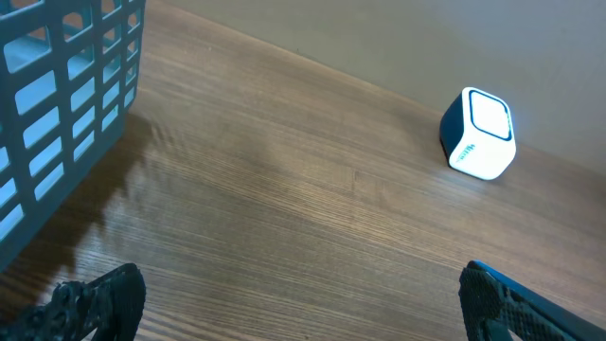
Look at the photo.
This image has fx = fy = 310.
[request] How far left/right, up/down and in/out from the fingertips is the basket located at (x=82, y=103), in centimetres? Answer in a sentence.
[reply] The move is 13.8cm left, 2.6cm up and 11.9cm forward.
